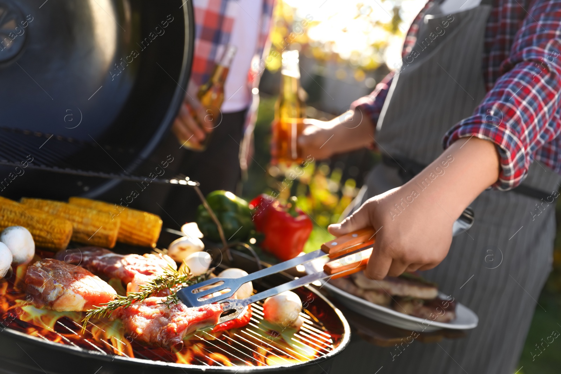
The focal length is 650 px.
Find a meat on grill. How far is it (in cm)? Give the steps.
Location: (117, 262)
Edge pixels: (55, 257), (176, 268)
Span in the image = √((176 - 55)² + (268 - 257)²) = 121 px
Actual span ≈ 15.0 cm
Depth = focal length · actual span / span in the image = 650 · 15.0 / 121 = 80.6 cm
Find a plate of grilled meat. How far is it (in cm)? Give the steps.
Location: (398, 300)
Edge pixels: (305, 270), (477, 320)
Span in the image = √((477 - 305)² + (320 - 270)²) = 179 px
Actual span ≈ 25.0 cm
Depth = focal length · actual span / span in the image = 650 · 25.0 / 179 = 90.8 cm
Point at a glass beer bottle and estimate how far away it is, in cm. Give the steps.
Location: (288, 113)
Edge pixels: (285, 162), (292, 50)
Span in the image = √((292 - 285)² + (162 - 50)²) = 112 px
Actual span ≈ 21.3 cm
Depth = focal length · actual span / span in the image = 650 · 21.3 / 112 = 123.6 cm
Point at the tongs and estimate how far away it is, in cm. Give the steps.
Location: (334, 249)
Edge pixels: (184, 303), (471, 216)
Span in the image = √((471 - 184)² + (303 - 216)²) = 300 px
Actual span ≈ 35.6 cm
Depth = focal length · actual span / span in the image = 650 · 35.6 / 300 = 77.1 cm
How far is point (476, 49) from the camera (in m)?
1.09
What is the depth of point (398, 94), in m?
1.17
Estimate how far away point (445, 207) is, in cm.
75.5
